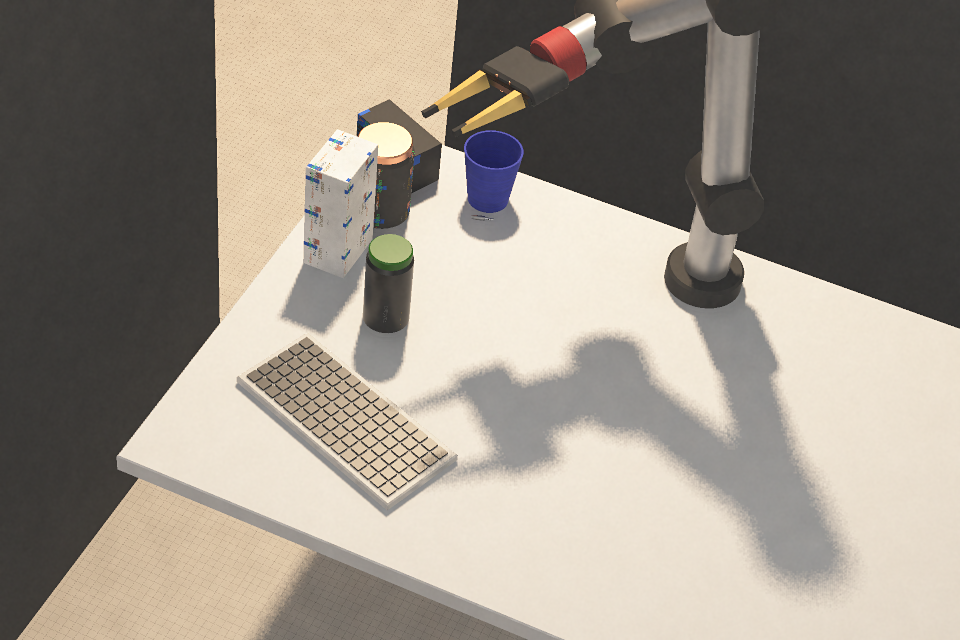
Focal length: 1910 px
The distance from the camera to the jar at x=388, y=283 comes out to 265 cm.
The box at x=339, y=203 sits 270 cm from the camera.
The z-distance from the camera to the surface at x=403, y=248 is 265 cm.
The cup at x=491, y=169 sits 284 cm from the camera.
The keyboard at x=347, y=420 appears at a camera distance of 259 cm.
